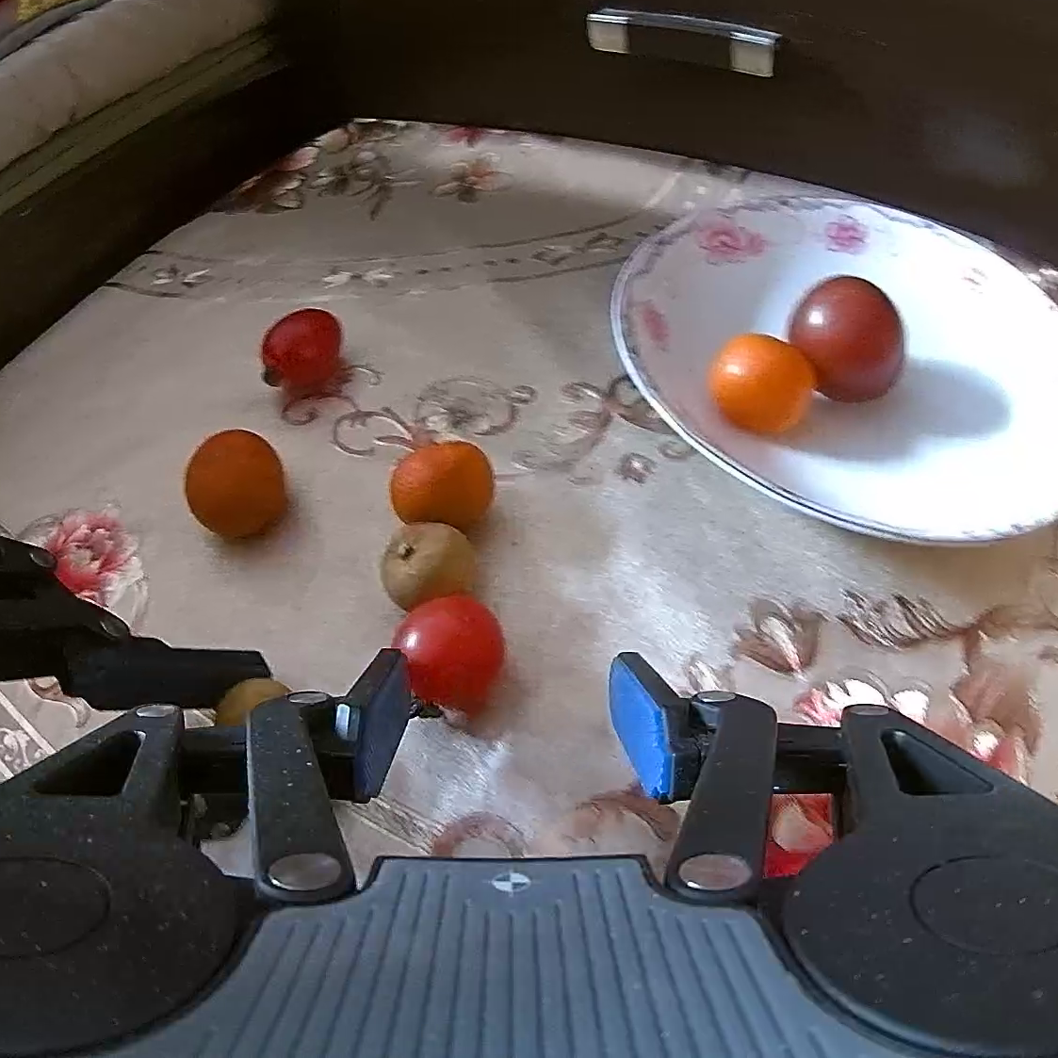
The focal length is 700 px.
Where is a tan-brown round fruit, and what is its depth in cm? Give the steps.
Position in the image: (425, 562)
Edge pixels: (381, 576), (472, 547)
Size in the image = √((472 - 381)² + (576 - 547)²) = 96 px
Physical size ≈ 2.7 cm
Distance = focal length · physical size / size in the image = 700 · 2.7 / 96 = 19.7 cm
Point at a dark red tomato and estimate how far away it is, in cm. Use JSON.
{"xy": [849, 328], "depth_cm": 20.3}
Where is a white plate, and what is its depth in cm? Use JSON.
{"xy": [990, 434], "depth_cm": 20.8}
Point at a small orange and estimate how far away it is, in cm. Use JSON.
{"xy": [759, 380], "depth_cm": 20.5}
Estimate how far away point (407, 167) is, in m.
0.378
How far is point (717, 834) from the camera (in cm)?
6.3
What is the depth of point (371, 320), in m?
0.293
